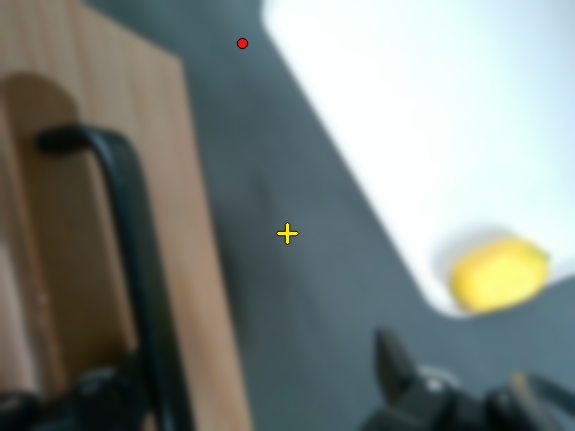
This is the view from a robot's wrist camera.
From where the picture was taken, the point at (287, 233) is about 0.39 m away.
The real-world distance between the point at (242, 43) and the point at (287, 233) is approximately 0.22 m.
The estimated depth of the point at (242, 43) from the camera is 0.38 m.
